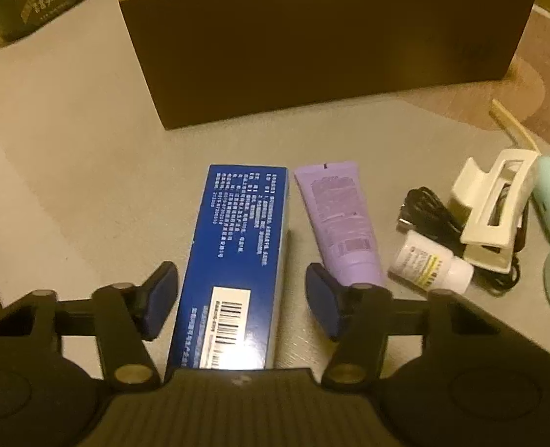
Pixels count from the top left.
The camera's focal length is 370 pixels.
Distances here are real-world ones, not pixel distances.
Euclidean the spot at [107, 275]–the spot at [198, 11] ... 178 mm
Euclidean distance the spot at [485, 144] to the spot at [458, 205] ... 92 mm
the spot at [449, 97] range from camera ... 288 mm
estimated depth of the spot at [485, 144] ... 264 mm
estimated depth of the spot at [509, 114] ... 258 mm
distance from the spot at [493, 0] to the spot at [509, 114] ... 98 mm
